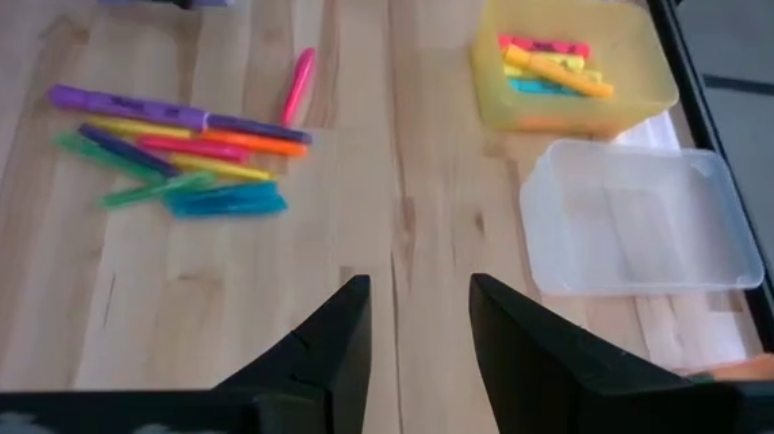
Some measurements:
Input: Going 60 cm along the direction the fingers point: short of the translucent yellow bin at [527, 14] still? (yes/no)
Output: no
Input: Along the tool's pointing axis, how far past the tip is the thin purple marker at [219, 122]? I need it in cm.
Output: 28.5 cm more.
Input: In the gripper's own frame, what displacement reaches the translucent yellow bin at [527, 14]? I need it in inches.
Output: Shift 5.3 in to the right, 3.9 in up and 16.2 in forward.
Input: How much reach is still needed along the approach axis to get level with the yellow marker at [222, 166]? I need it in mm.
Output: Roughly 259 mm.
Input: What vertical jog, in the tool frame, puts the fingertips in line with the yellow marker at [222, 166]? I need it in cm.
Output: In the gripper's own frame, the vertical correction needed to align with the yellow marker at [222, 166] is 2.9 cm down.
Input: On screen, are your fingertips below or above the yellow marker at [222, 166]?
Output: In the image, the fingertips are below the yellow marker at [222, 166].
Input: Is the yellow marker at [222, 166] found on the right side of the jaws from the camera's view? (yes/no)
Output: no
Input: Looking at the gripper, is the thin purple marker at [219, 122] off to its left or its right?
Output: Hmm, left.
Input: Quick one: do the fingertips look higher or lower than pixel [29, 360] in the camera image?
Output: In the camera image, the fingertips appear higher than pixel [29, 360].
